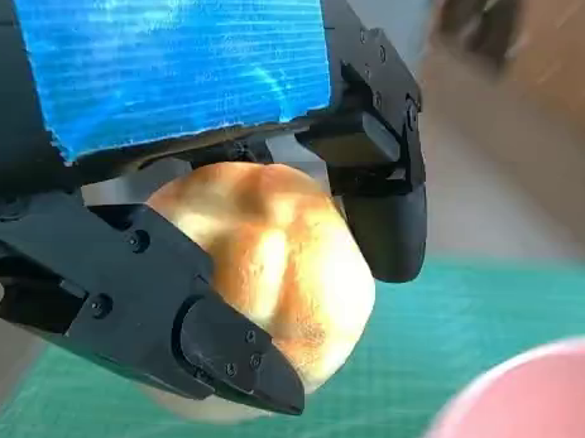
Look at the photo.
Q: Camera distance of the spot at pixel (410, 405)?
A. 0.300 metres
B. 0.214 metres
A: A. 0.300 metres
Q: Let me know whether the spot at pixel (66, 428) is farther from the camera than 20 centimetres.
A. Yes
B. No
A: A. Yes
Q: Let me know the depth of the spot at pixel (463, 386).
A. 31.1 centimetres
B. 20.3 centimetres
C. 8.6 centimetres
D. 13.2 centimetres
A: A. 31.1 centimetres
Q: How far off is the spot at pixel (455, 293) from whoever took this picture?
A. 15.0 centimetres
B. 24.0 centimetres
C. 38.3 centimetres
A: C. 38.3 centimetres
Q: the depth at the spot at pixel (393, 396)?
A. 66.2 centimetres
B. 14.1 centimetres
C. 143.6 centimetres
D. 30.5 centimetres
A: D. 30.5 centimetres
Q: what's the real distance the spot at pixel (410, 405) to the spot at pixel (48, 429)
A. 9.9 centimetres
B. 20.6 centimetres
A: B. 20.6 centimetres
